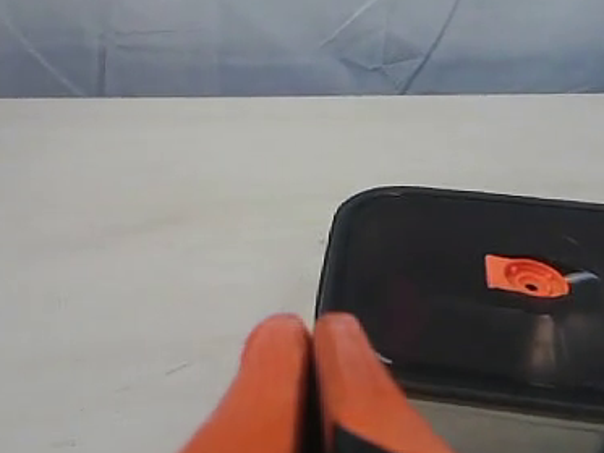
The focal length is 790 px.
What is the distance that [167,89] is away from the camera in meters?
0.746

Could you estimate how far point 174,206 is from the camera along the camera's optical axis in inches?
20.93

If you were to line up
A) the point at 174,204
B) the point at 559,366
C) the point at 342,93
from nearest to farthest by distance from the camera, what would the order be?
the point at 559,366, the point at 174,204, the point at 342,93

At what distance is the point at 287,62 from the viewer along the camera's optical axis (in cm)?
73.4

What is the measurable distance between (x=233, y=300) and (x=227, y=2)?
0.351m

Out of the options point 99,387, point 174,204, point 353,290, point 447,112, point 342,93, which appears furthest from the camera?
point 342,93

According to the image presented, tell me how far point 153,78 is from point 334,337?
0.666 m

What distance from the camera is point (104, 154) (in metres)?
0.590

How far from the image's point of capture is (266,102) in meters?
0.677

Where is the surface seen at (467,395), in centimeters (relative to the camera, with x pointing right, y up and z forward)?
(6.1, -6.2, 30.0)

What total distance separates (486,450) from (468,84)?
0.496m

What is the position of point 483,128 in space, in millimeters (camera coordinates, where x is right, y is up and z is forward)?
(148, 80, 646)

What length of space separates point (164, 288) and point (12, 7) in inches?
15.00

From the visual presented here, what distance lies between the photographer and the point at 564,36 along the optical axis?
736 mm

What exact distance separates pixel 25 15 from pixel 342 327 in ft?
2.218

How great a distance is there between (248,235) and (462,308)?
193 mm

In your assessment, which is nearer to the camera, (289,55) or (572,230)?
(572,230)

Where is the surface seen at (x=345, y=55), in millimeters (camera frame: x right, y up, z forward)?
(41, 159, 733)

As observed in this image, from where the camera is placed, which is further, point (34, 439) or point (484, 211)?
point (484, 211)

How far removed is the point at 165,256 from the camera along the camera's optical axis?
482 millimetres

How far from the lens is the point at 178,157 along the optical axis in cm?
58.8

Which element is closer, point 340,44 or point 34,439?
point 34,439

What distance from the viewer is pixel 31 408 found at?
0.378 meters
